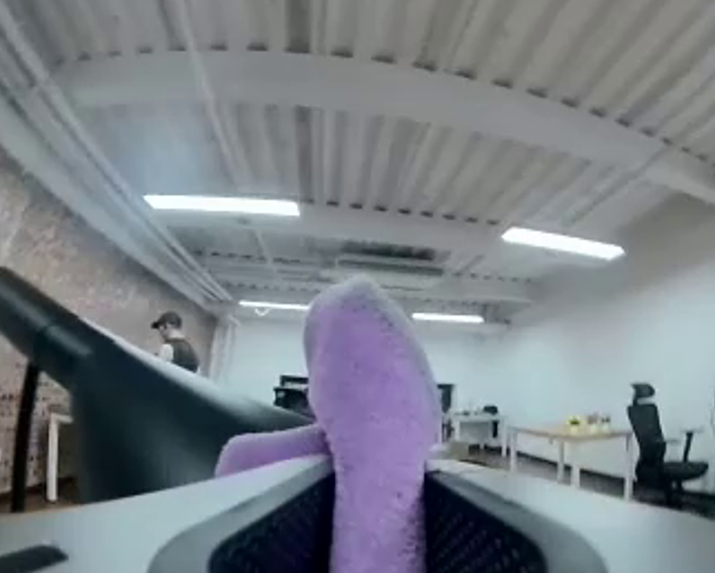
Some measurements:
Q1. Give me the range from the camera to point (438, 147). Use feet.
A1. 7.9 feet.

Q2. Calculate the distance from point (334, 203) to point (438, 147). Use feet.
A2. 4.1 feet.

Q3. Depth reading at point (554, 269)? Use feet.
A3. 13.3 feet.

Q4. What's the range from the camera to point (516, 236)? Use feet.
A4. 7.8 feet.

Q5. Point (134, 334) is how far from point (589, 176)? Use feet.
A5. 16.0 feet.

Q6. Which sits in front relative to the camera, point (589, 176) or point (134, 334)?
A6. Point (589, 176).

